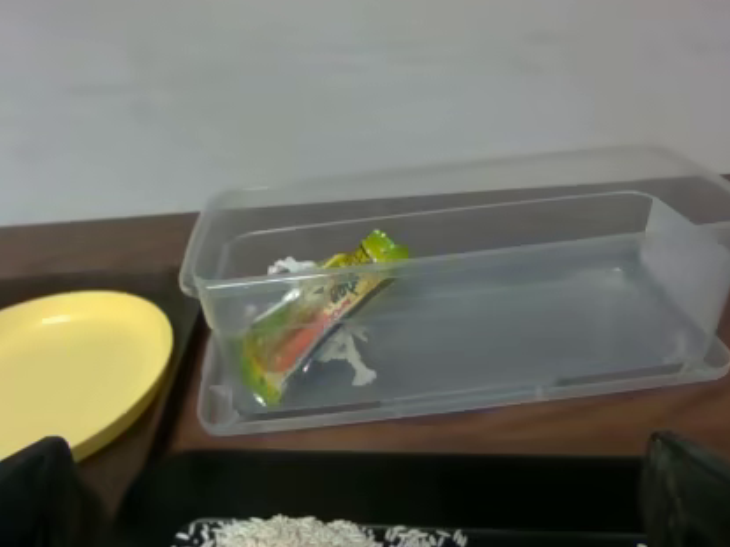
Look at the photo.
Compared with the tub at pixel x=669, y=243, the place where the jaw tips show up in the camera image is lower.
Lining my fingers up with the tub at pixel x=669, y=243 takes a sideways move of 21 cm right.
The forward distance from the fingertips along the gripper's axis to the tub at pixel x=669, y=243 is 28 cm.
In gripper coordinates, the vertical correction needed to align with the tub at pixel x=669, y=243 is 6 cm down.
